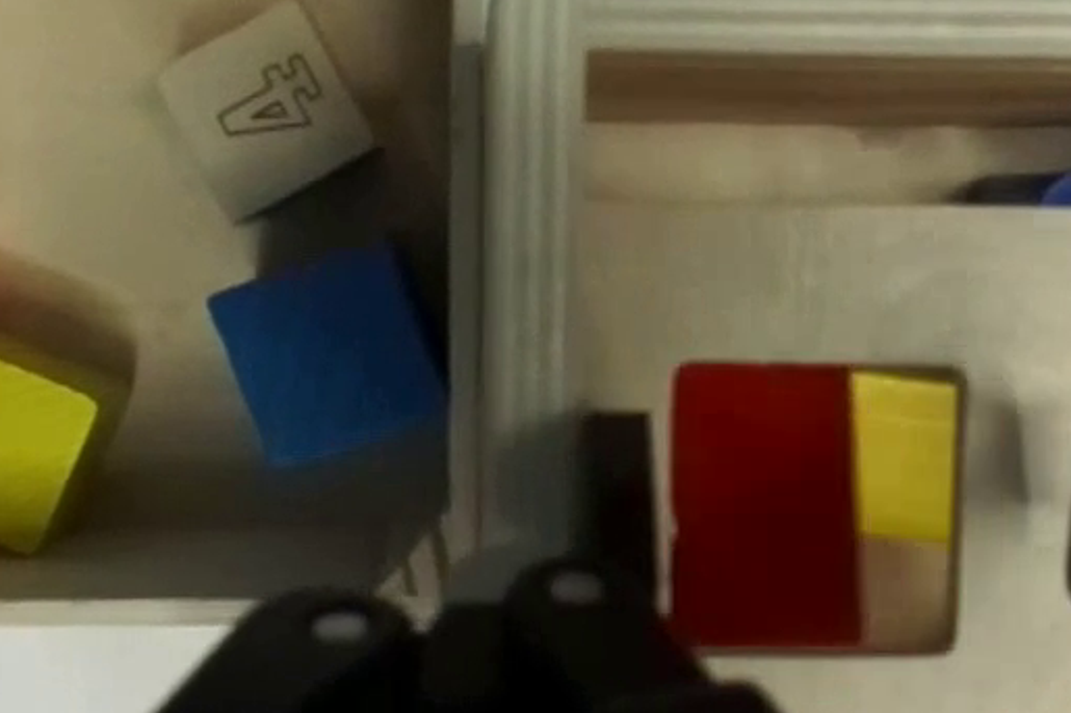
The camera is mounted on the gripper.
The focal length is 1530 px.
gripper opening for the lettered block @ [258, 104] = 31 mm.
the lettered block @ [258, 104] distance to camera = 284 mm.
